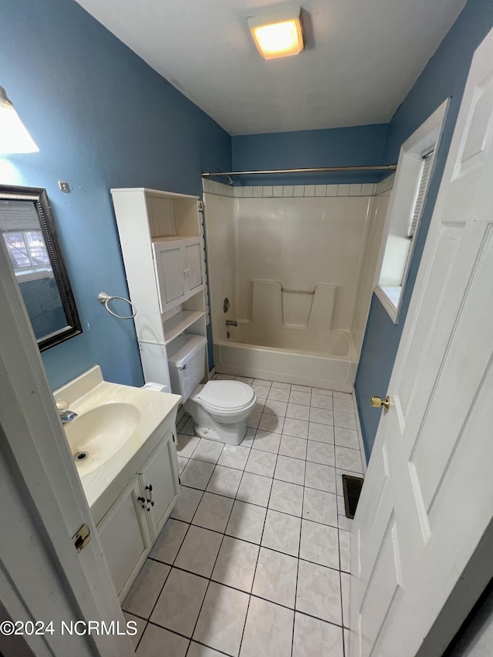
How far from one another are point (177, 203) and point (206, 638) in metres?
2.26

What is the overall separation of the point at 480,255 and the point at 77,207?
4.63 ft

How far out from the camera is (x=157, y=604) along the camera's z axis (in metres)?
1.13

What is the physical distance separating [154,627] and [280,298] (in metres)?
2.70

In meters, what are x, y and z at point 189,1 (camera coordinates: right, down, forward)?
(-0.22, -1.29, 1.01)

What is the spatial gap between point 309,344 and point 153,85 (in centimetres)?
264

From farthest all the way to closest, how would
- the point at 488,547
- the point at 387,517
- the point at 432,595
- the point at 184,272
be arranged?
the point at 184,272 > the point at 387,517 > the point at 432,595 > the point at 488,547

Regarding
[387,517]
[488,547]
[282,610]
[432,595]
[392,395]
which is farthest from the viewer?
[282,610]

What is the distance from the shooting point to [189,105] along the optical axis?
183 cm

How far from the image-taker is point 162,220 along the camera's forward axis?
66.5 inches

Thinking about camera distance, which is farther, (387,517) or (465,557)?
(387,517)

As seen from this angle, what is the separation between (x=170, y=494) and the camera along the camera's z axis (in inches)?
54.0

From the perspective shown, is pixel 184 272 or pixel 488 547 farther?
pixel 184 272

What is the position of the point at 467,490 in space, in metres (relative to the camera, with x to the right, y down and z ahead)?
(0.35, 0.25, 0.41)

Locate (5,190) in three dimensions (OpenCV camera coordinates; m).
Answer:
(-0.82, -0.47, 0.87)

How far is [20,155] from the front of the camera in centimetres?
92

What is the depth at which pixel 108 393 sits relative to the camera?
128 centimetres

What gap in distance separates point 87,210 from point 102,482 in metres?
1.13

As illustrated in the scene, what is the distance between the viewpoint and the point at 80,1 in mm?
1020

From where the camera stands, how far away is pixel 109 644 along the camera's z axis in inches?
24.9

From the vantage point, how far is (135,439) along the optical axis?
1.03m

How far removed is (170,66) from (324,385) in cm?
257
